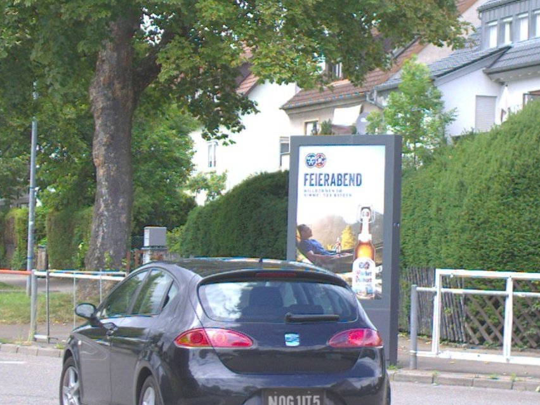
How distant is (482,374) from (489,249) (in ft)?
10.9

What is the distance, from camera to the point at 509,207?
2670 cm

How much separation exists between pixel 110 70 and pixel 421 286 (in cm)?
1282

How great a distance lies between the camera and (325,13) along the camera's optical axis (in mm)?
33172

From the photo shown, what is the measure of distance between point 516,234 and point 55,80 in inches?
610

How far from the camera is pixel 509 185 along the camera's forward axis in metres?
26.8

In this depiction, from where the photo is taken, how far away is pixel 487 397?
72.5 ft

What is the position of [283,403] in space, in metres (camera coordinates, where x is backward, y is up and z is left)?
(-14.37, -1.32, -0.09)

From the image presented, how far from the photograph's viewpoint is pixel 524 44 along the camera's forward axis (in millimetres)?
69413

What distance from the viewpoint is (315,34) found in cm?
3307

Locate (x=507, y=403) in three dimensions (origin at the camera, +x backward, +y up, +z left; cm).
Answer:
(-2141, -196, -234)

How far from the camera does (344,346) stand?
14.8 m

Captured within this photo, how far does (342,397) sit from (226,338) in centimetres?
88

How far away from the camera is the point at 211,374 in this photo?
14683 mm

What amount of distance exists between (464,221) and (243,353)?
12991mm

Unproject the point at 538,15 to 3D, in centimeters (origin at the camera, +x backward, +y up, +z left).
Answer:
(-6801, 578, -837)

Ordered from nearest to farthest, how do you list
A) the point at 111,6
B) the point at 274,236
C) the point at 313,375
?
the point at 313,375, the point at 111,6, the point at 274,236

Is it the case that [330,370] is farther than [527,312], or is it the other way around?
[527,312]

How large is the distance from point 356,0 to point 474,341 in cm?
896

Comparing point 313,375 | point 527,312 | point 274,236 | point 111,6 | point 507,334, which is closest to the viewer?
point 313,375

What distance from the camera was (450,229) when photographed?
28209 millimetres

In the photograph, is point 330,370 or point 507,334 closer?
point 330,370
